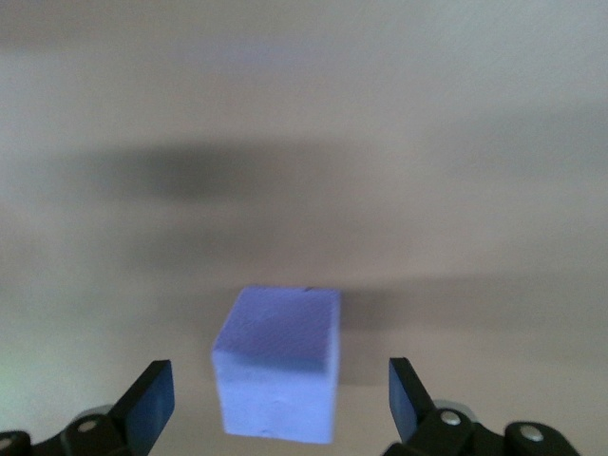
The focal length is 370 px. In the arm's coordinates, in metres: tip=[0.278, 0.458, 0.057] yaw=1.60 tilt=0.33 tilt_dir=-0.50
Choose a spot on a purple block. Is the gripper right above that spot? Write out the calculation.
Purple block: at (275, 356)
Going straight down, the gripper lands at: (289, 340)
Error right in the image ≈ -0.005 m
Error up in the image ≈ -0.003 m
Image right, in the arm's axes = (cos(yaw), sin(yaw)) = (cos(1.60), sin(1.60)) = (-0.029, 1.000)
Image up, in the arm's axes = (-sin(yaw), cos(yaw)) = (-1.000, -0.029)
Move = error right · image right + error up · image up = -0.005 · (-0.029, 1.000) + (-0.003) · (-1.000, -0.029) = (0.003, -0.005) m
Target = tip + move = (0.278, 0.458) + (0.003, -0.005) = (0.281, 0.453) m
Length of the move = √(0.003² + (-0.005)²) = 0.006 m
Lined up (within 0.02 m)? 0.006 < 0.02, so yes
